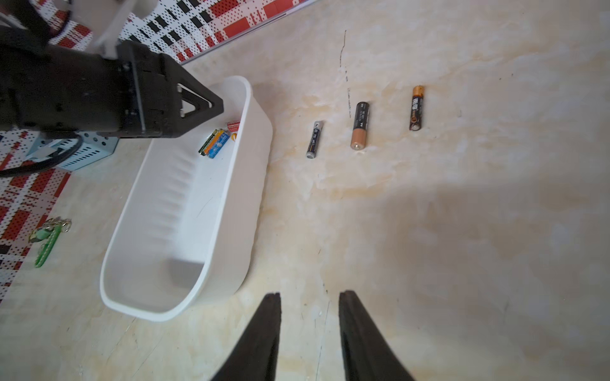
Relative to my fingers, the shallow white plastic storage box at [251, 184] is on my left.
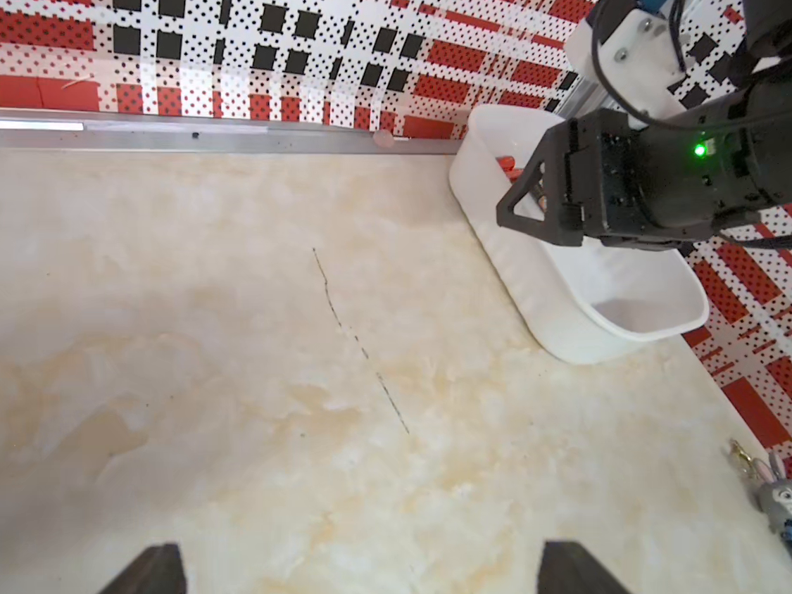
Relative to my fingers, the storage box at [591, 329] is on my right.
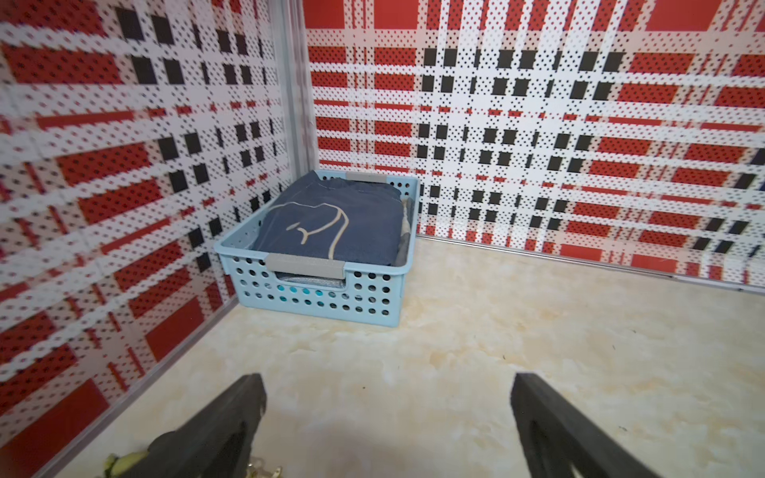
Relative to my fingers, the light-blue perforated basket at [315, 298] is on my left.
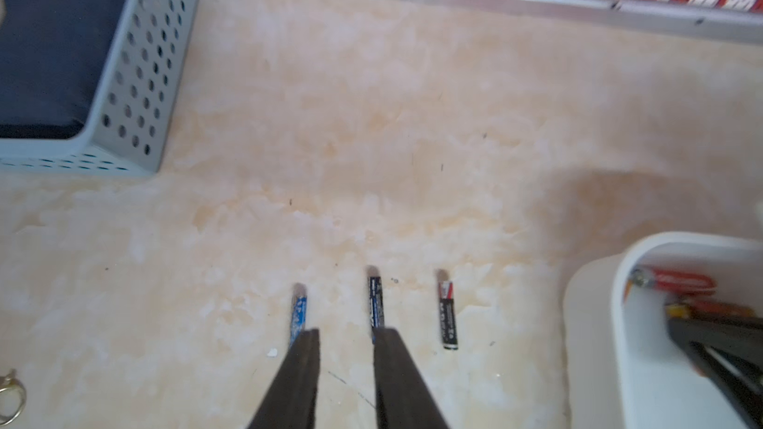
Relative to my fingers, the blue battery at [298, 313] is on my left.
